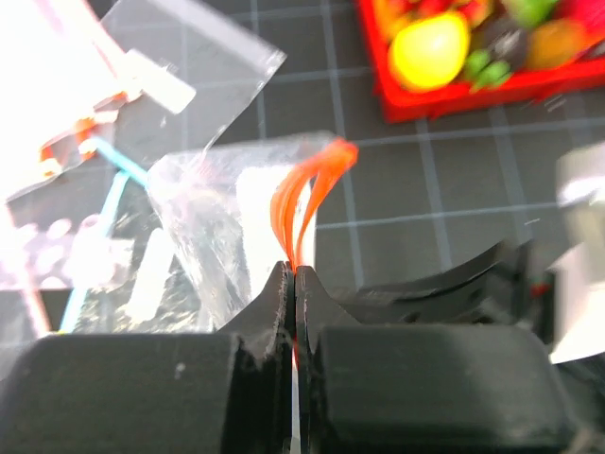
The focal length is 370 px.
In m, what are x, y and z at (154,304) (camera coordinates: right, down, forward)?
(-0.179, 0.090, 0.445)

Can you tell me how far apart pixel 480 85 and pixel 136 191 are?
16.85 inches

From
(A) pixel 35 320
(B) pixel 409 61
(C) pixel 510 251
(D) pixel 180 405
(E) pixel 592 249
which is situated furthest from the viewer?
(A) pixel 35 320

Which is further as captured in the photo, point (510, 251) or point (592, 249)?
point (510, 251)

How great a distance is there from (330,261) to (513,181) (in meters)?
0.257

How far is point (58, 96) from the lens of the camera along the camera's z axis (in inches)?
19.31

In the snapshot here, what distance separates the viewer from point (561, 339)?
13.9 cm

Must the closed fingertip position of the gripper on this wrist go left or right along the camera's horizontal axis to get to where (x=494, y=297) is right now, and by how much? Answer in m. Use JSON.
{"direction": "right", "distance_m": 0.079}

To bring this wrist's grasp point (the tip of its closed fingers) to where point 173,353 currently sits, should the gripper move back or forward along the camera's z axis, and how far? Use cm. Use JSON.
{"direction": "back", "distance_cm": 11.6}

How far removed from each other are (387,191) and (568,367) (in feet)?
1.094

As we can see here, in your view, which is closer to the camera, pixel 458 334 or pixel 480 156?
pixel 458 334

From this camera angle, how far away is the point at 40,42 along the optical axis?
1.689 ft

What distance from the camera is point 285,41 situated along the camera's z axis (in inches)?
20.58

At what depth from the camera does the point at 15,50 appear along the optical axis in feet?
1.677

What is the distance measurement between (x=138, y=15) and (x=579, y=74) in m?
0.581

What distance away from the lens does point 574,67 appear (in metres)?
0.416

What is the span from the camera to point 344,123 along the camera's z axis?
0.493 metres

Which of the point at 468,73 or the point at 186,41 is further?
the point at 186,41

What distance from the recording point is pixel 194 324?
439 mm

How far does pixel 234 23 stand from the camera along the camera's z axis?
1.739 feet

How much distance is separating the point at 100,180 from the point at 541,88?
1.880 ft

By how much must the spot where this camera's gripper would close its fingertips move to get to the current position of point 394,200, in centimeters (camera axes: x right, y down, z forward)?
(11.8, -5.4, 31.9)

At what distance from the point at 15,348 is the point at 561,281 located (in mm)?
543

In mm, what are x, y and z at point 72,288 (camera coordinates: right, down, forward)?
(-283, 73, 450)

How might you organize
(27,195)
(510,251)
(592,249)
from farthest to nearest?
(27,195)
(510,251)
(592,249)

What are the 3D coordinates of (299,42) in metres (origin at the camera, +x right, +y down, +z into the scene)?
(-0.006, -0.264, 0.522)

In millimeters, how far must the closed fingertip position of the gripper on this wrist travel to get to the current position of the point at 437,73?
342
